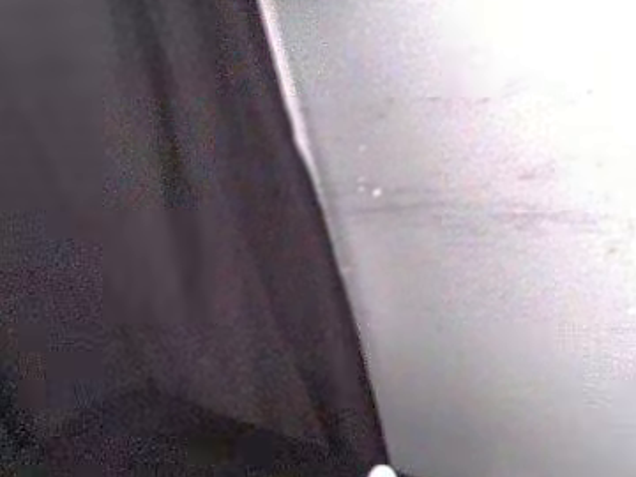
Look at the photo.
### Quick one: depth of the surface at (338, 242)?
~40.3 inches.

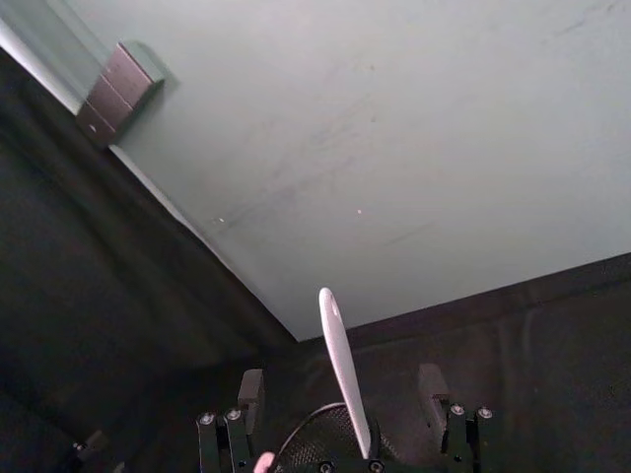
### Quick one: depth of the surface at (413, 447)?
~13.4 inches.

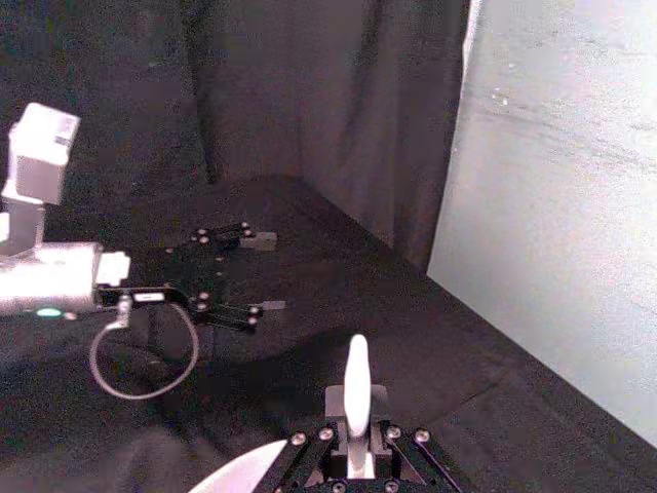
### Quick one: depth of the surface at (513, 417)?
~14.9 inches.

